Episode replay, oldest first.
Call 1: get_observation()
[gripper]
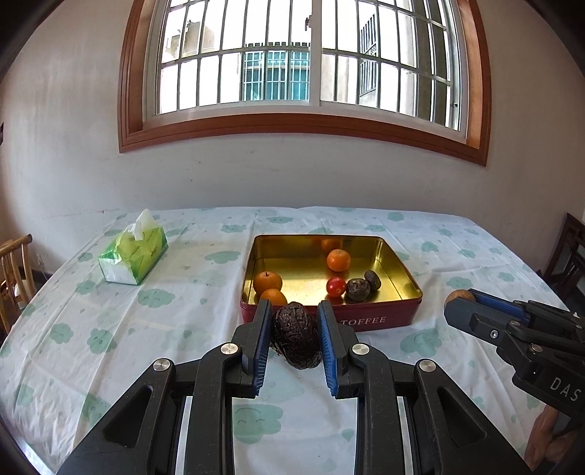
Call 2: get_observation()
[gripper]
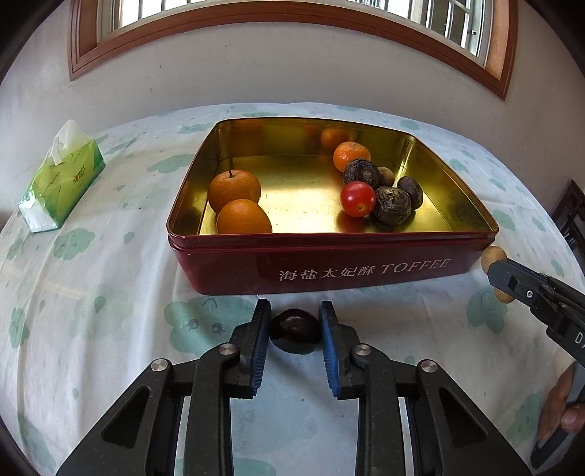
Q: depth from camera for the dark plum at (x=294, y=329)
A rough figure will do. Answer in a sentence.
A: The camera is 105 millimetres from the dark plum at (x=294, y=329).
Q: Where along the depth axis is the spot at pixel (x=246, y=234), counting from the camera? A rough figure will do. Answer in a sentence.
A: It's about 98 millimetres away.
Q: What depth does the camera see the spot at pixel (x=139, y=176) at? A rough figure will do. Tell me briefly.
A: 218 millimetres.
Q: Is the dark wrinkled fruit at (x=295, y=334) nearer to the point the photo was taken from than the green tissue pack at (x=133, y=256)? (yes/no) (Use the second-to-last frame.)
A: Yes
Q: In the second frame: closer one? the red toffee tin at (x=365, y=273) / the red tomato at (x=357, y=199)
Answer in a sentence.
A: I'd say the red toffee tin.
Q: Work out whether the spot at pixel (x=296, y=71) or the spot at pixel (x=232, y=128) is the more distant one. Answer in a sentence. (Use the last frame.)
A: The farther one is the spot at pixel (x=296, y=71).
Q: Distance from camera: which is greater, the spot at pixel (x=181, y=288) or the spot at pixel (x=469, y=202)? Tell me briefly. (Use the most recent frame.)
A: the spot at pixel (x=469, y=202)
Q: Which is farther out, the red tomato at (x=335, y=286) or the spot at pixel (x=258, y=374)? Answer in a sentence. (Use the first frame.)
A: The farther one is the red tomato at (x=335, y=286).
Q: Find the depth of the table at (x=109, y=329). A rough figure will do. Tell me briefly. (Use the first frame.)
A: 230 millimetres or so.
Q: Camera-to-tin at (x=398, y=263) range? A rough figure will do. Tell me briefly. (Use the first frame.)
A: 332 millimetres or so.
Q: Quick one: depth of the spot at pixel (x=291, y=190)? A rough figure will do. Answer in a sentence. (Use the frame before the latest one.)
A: I'd say 756 millimetres.
